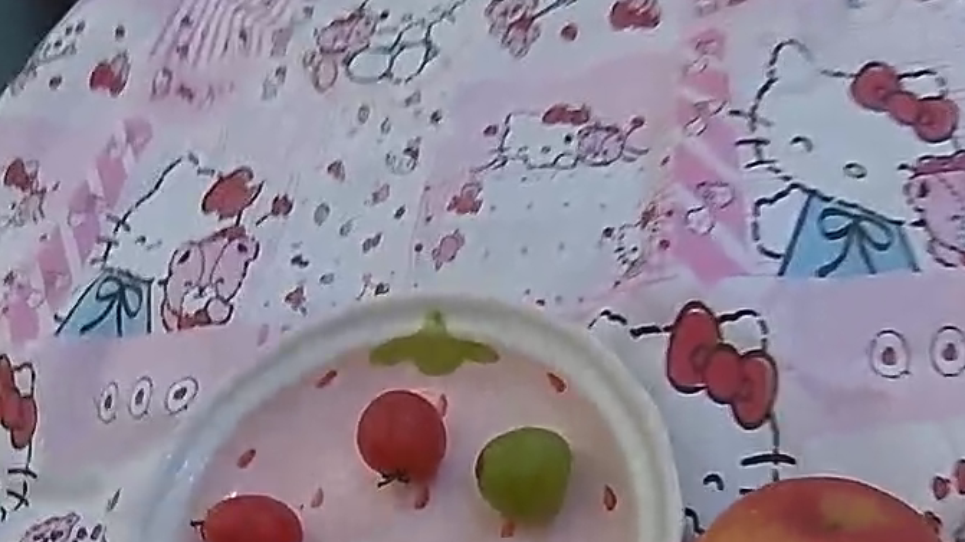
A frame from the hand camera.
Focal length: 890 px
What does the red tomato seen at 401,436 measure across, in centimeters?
3.2 cm
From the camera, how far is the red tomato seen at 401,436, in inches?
12.2 in
